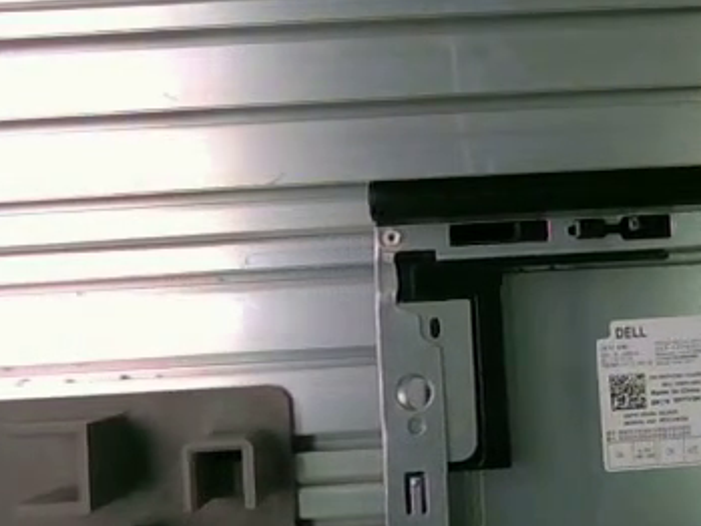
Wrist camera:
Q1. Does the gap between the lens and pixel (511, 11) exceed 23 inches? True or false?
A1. false

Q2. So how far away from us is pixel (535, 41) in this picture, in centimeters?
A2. roughly 38.6 centimeters

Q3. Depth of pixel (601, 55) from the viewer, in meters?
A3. roughly 0.383 meters

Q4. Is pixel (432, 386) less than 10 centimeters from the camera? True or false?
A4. false

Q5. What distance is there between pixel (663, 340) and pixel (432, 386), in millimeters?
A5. roughly 68 millimeters

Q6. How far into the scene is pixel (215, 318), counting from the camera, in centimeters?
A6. roughly 38.8 centimeters

